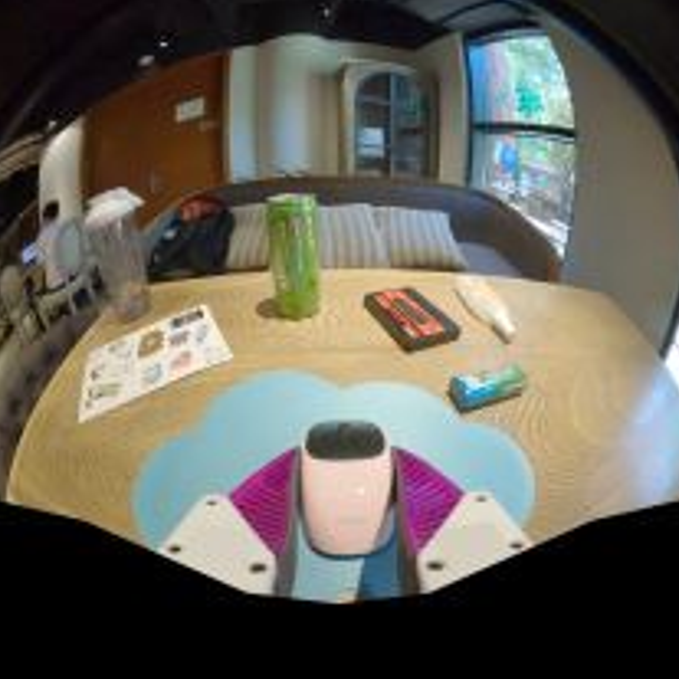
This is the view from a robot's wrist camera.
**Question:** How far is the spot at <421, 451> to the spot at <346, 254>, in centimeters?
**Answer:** ~93.0 cm

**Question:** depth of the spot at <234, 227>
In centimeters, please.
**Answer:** 119.3 cm, roughly.

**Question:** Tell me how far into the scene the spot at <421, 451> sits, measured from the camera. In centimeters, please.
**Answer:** Its depth is about 20.4 cm.

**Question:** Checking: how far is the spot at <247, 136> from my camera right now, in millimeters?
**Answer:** Roughly 2051 mm from the viewpoint.

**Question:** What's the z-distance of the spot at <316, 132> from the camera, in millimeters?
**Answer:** Looks like 2107 mm.

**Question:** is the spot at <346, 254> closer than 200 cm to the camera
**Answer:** Yep.

